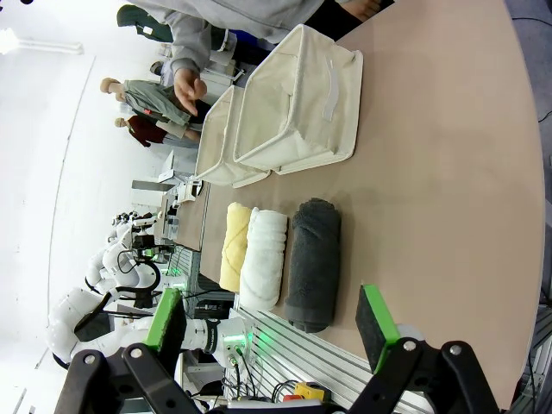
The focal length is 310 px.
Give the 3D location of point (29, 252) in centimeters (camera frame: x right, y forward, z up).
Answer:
(-388.4, 380.1, -61.9)

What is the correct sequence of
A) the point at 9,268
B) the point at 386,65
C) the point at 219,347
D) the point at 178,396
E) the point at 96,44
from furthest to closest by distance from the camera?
the point at 96,44, the point at 9,268, the point at 219,347, the point at 386,65, the point at 178,396

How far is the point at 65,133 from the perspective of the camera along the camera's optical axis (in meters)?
4.264

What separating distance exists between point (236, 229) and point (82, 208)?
183.85 inches

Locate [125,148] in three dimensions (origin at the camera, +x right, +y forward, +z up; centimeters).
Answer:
(-256.3, 480.6, 108.6)

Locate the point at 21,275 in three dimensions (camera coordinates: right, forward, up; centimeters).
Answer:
(-402.4, 367.2, -98.6)

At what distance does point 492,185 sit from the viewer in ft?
0.940

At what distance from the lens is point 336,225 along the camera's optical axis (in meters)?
0.497

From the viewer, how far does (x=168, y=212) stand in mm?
3304

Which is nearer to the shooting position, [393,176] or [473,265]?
[473,265]

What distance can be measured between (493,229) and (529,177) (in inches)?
2.74

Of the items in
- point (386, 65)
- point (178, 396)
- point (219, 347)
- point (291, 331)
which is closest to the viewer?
point (178, 396)

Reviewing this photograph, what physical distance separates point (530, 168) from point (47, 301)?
5488 millimetres

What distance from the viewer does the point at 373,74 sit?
1.609 ft

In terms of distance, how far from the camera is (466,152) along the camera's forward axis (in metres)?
0.323

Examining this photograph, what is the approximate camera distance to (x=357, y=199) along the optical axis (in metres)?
0.491

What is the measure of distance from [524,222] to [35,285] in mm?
5487

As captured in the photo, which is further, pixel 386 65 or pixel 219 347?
pixel 219 347

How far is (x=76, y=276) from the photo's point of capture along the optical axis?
164.06 inches

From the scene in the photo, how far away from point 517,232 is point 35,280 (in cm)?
547.4

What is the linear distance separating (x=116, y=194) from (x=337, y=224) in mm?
4990

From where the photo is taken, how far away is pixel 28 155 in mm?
3890

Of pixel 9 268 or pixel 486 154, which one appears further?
pixel 9 268
